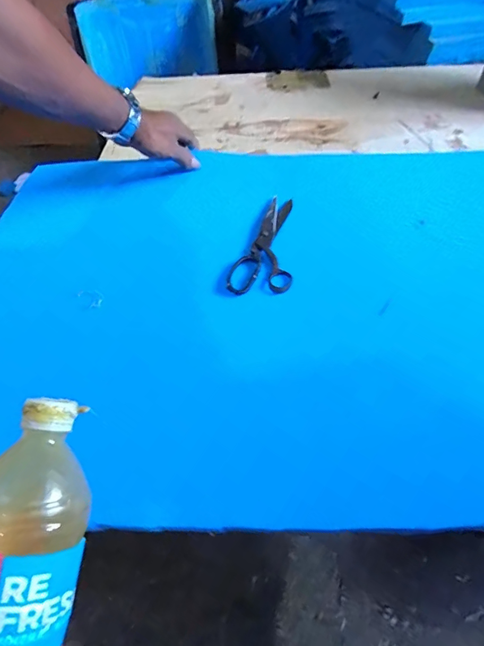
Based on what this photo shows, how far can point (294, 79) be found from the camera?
91.5 centimetres

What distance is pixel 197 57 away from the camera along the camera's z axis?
4.285ft

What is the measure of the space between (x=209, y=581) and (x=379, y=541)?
12.78 inches

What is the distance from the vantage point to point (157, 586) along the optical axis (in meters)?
0.77

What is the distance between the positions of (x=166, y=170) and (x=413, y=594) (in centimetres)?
83.0

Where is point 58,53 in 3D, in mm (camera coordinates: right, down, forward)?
(-183, -268, 421)

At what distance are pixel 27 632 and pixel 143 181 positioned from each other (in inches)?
22.22

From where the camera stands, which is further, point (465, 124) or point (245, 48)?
point (245, 48)

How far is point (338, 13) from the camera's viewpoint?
1.20m

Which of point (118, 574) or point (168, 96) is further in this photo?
point (168, 96)

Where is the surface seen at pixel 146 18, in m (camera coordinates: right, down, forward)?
(-0.289, -0.924, 1.282)

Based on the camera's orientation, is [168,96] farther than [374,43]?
No

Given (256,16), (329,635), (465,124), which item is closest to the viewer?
(329,635)

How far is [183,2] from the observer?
128.7 centimetres

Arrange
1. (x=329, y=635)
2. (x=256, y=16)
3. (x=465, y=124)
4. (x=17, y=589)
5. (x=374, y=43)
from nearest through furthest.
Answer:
(x=17, y=589)
(x=329, y=635)
(x=465, y=124)
(x=374, y=43)
(x=256, y=16)

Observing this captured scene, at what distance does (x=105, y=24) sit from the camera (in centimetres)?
127.8

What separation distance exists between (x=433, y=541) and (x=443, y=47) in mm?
1074

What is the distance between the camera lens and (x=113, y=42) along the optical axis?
128.6 cm

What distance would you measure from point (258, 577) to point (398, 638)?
0.25 m

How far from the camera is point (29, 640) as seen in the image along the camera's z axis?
9.47 inches

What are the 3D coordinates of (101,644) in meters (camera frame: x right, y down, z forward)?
(-0.238, 0.543, 0.714)

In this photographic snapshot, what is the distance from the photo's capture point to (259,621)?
729 millimetres

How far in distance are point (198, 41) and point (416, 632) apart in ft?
5.13
